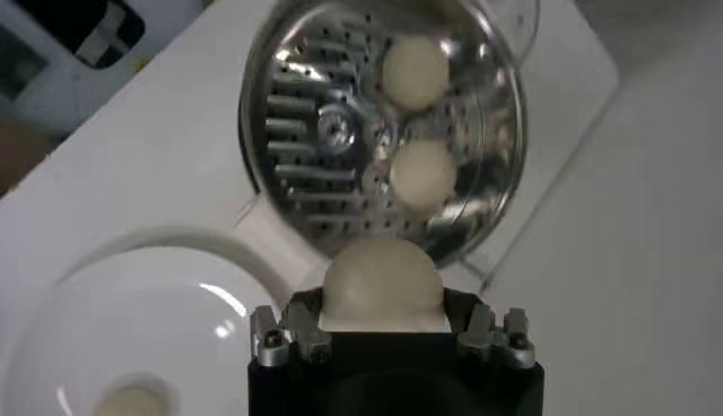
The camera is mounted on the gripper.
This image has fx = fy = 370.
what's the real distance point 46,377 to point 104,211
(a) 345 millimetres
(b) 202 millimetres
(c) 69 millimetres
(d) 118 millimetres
b
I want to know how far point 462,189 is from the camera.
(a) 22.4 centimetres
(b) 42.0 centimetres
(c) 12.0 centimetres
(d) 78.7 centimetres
b
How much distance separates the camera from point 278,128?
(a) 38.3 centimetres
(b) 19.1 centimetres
a
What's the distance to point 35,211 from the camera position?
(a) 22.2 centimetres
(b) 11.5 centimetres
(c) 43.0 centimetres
c
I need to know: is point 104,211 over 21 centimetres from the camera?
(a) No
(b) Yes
b
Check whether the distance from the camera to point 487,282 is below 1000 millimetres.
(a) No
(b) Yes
b
